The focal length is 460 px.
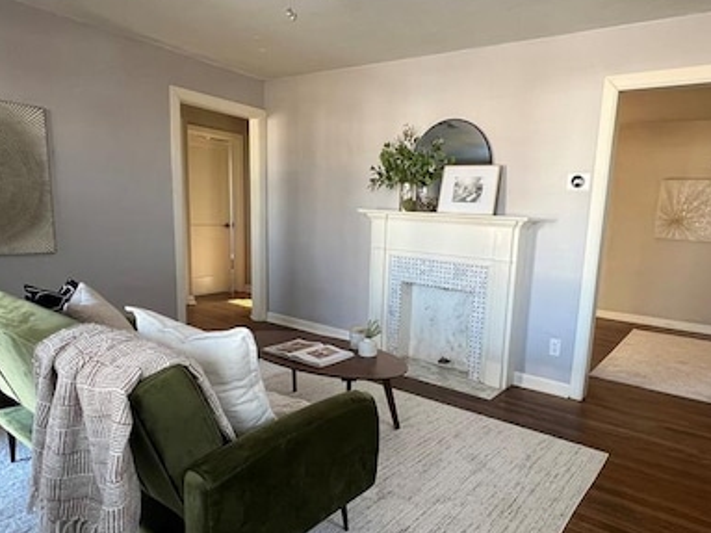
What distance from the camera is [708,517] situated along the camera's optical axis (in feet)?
5.86

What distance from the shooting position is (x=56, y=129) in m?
3.78

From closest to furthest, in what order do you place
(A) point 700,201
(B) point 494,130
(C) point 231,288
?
(B) point 494,130 → (A) point 700,201 → (C) point 231,288

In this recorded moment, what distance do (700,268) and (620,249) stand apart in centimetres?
96

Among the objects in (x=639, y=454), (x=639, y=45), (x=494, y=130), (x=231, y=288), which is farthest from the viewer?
(x=231, y=288)

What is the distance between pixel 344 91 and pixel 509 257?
2297 mm

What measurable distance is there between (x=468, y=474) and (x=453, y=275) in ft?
5.47

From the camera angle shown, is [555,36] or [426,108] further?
[426,108]

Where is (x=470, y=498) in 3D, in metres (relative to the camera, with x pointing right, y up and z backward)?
(0.54, -1.06, -1.98)

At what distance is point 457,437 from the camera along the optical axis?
2543mm

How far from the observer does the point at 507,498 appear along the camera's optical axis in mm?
1974

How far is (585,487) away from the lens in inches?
80.3

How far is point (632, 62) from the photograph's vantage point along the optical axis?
9.29 ft

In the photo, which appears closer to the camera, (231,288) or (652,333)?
(652,333)

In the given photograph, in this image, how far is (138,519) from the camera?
1360 mm

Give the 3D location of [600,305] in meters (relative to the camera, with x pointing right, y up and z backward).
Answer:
(3.39, -0.55, -5.89)

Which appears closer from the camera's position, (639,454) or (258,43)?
(639,454)

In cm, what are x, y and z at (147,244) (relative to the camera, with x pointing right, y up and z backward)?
(-172, 16, -431)

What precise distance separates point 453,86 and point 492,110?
0.41 m

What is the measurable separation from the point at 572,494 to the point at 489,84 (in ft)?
9.41

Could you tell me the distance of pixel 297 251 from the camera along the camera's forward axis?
5035 millimetres

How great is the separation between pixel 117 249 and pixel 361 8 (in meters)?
2.69

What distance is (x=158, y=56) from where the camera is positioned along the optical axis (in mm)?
4246
